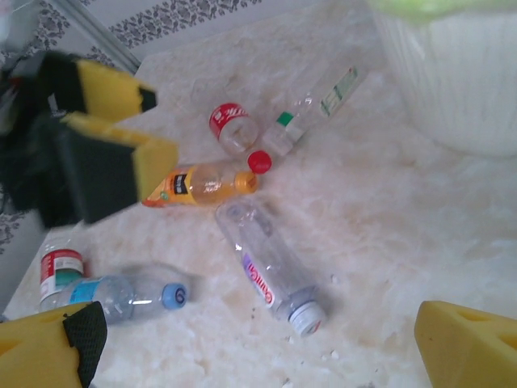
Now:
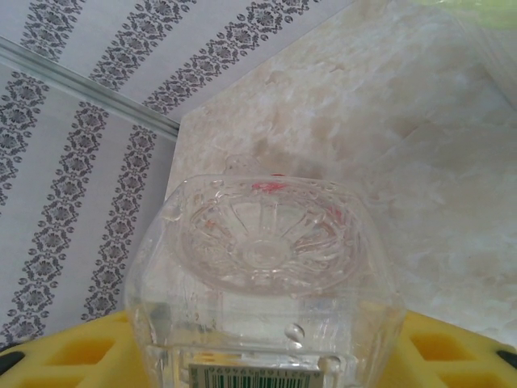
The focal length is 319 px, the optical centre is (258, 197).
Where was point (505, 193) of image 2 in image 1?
[381, 165]
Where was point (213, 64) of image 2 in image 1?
[191, 12]
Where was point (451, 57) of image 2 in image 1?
[378, 63]
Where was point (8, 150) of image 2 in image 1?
out of view
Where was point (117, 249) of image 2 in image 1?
hidden
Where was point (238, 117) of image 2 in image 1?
[200, 69]
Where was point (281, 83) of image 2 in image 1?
[247, 49]
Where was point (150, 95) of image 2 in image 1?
[120, 23]
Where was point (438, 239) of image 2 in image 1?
[328, 191]
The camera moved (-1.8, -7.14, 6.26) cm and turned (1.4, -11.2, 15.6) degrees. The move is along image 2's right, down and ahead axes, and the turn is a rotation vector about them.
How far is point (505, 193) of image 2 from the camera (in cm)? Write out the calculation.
In image 1: (381, 165)
Lens distortion: small
With the camera's turn undone = (381, 165) rotated by (-1.4, 11.2, -15.6) degrees = (444, 126)
Shift in y = 126 - 193 = -67 px
Pixels from centre = 126 - 197 = -71 px
Depth = (focal length * move down - pixels from centre * move ahead) / shift = (319 * (-7.14) - (-71) * 6.26) / (-67) = (-2277.66 - (-444.46)) / (-67) = -1833.2 / (-67) = 27.4 cm
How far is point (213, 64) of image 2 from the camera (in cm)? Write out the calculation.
In image 1: (191, 12)
Lens distortion: small
With the camera's turn undone = (191, 12) rotated by (-1.4, 11.2, -15.6) degrees = (210, 44)
Shift in y = 44 - 64 = -20 px
Pixels from centre = 44 - 197 = -153 px
Depth = (focal length * move down - pixels from centre * move ahead) / shift = (319 * (-7.14) - (-153) * 6.26) / (-20) = (-2277.66 - (-957.78)) / (-20) = -1319.88 / (-20) = 66.0 cm
